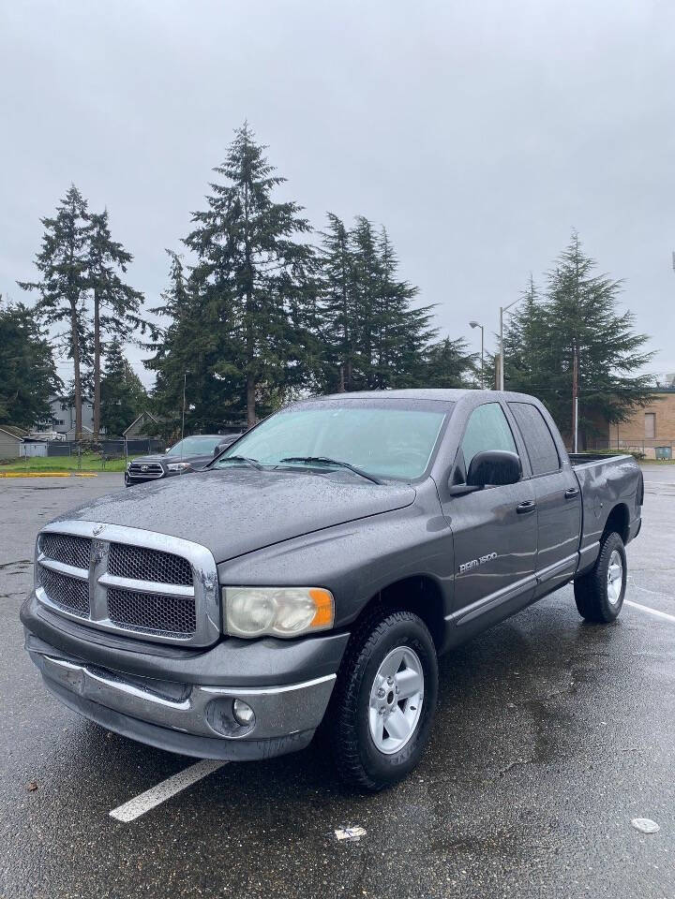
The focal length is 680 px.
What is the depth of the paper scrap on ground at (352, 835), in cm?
268.2
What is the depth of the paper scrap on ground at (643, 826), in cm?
273.6
